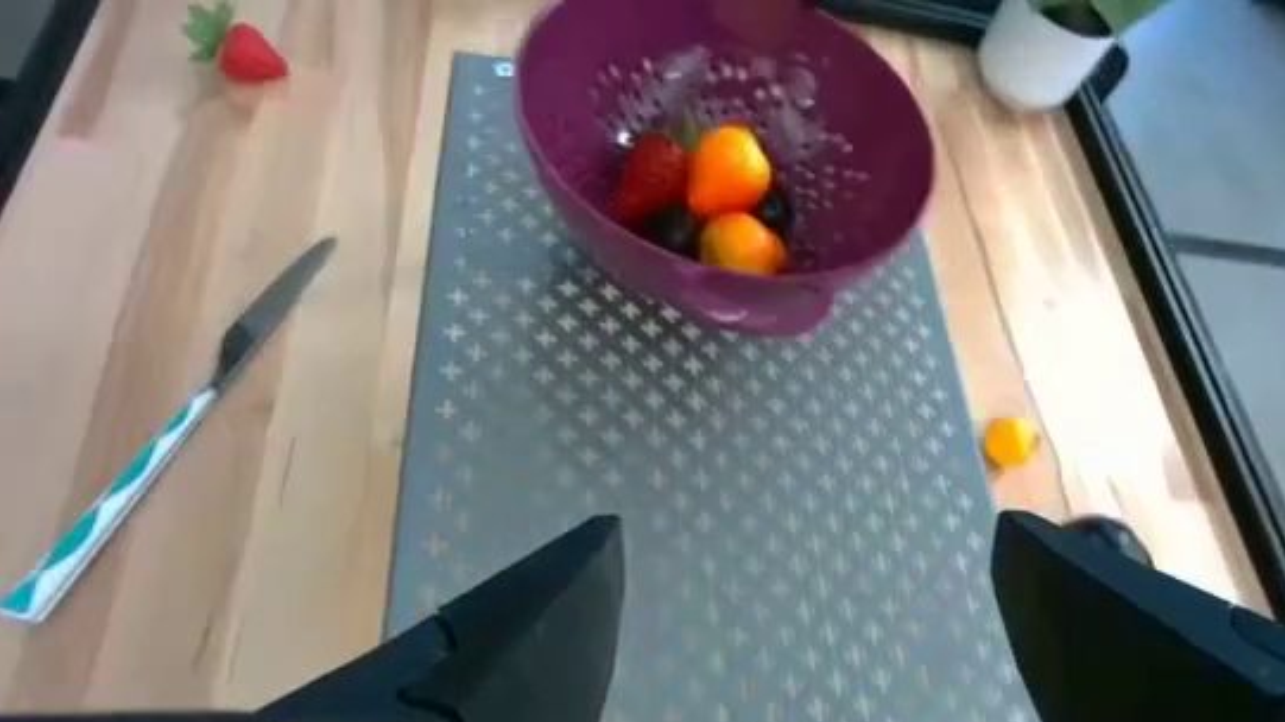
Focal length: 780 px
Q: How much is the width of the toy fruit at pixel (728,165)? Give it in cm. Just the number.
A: 3.0
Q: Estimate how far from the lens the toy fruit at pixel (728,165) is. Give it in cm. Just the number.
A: 28.6
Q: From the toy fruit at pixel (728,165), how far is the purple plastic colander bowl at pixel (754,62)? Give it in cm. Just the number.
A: 6.7
